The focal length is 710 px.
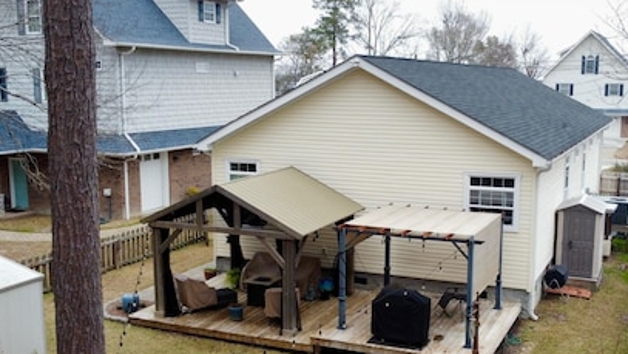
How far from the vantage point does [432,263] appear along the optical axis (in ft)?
51.7

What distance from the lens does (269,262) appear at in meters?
15.7

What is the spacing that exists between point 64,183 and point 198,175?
2419cm

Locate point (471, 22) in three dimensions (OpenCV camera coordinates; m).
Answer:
(16.60, -16.25, 74.05)

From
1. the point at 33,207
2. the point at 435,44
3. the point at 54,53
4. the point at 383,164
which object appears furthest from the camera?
the point at 435,44

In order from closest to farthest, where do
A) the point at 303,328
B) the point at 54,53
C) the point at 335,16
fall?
1. the point at 54,53
2. the point at 303,328
3. the point at 335,16

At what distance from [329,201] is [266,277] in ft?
7.08

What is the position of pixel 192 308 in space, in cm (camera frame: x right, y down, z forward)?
(-251, 272, 1477)

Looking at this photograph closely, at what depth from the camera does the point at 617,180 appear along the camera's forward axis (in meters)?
27.2

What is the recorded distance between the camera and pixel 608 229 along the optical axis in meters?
20.6

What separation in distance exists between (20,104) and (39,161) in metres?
2.62

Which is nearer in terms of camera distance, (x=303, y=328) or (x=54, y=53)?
(x=54, y=53)

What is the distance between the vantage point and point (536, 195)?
48.7 feet

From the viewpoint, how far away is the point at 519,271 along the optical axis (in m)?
15.1

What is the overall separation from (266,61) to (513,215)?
2117 centimetres

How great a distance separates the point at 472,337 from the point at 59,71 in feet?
32.1

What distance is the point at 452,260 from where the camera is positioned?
50.9 feet

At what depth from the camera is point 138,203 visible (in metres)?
26.2

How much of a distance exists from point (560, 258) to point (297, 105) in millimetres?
7660

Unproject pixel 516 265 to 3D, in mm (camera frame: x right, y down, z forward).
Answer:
(4406, 1916, 15122)

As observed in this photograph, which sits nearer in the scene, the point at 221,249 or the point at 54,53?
the point at 54,53

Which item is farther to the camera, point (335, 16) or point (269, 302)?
point (335, 16)

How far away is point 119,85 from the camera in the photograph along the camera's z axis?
25594 millimetres
